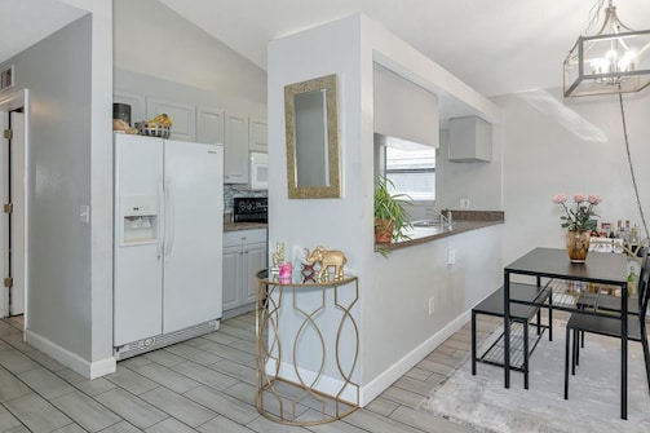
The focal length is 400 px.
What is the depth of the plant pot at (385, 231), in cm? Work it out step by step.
Edge pixels: (384, 219), (384, 244)
Physical span ~ 16.1 cm
Span in the image = 244 - 219 = 25 px
Distance from the camera = focal length * physical span / span in the image = 400 * 16.1 / 25 = 257.6 cm
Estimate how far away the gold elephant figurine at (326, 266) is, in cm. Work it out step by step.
Edge pixels: (304, 263), (346, 263)
Physical span ~ 23.8 cm
Span in the image = 346 - 304 = 42 px
Distance from the camera = focal length * physical span / span in the image = 400 * 23.8 / 42 = 226.7 cm
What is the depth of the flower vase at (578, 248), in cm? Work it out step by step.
Edge pixels: (578, 230), (578, 263)
Physical span ~ 22.5 cm
Span in the image = 263 - 230 = 33 px
Distance from the camera = focal length * physical span / span in the image = 400 * 22.5 / 33 = 272.7 cm
